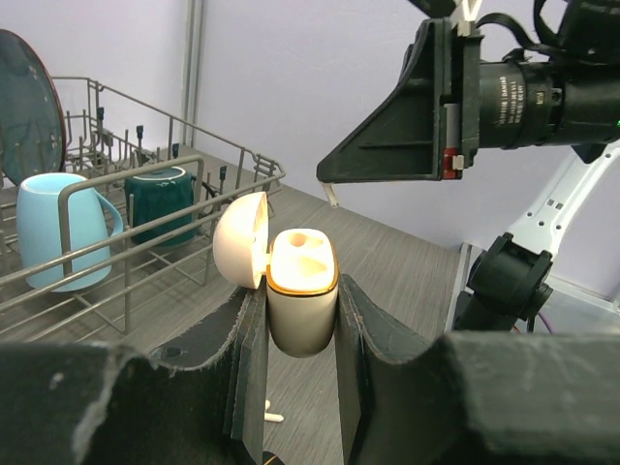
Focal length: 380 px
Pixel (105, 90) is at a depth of 0.74 m.
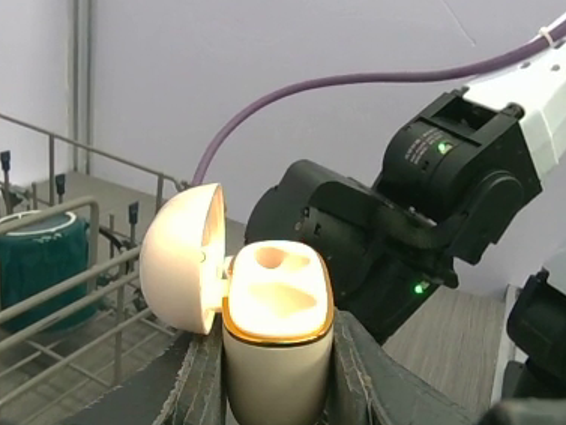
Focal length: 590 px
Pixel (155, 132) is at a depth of 0.95 m.
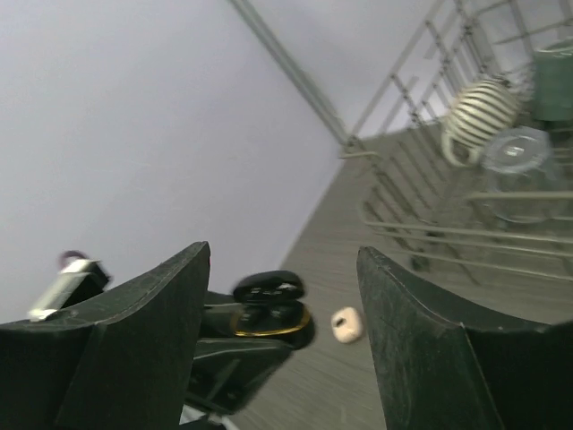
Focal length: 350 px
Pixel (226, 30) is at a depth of 0.79 m.
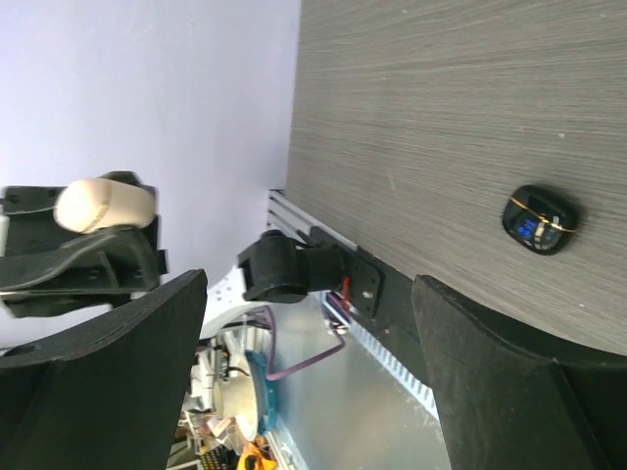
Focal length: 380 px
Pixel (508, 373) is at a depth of 0.07 m.
